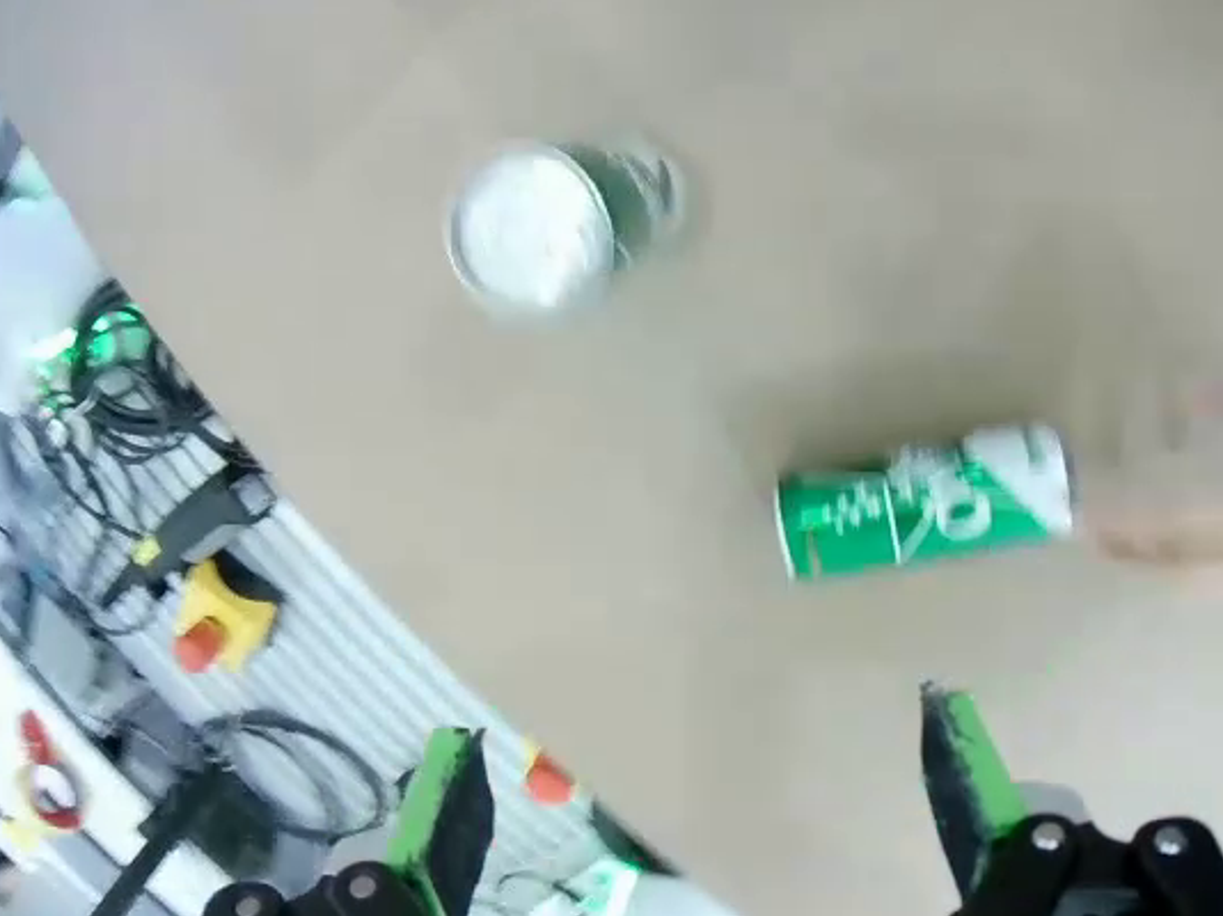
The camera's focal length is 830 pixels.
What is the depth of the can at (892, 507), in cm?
36.5
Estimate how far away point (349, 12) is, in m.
0.320
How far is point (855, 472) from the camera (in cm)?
39.4
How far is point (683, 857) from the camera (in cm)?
53.8
